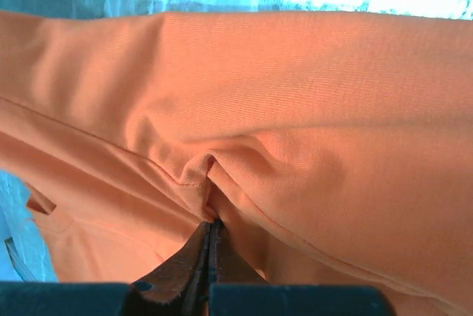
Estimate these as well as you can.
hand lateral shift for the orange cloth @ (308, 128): Right 0.03 meters.
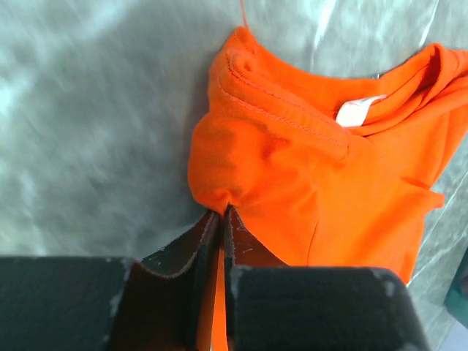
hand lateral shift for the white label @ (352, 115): Right 0.08 meters.
